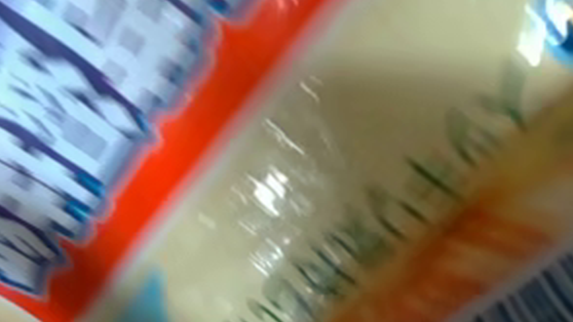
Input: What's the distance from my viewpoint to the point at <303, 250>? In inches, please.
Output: ~4.0 inches
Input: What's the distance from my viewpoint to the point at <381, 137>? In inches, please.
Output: ~3.8 inches
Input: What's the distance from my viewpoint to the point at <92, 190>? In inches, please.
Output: ~4.0 inches
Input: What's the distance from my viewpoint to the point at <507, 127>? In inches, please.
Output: ~3.6 inches
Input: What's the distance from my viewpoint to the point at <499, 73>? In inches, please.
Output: ~3.6 inches
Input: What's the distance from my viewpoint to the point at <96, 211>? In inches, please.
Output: ~4.1 inches
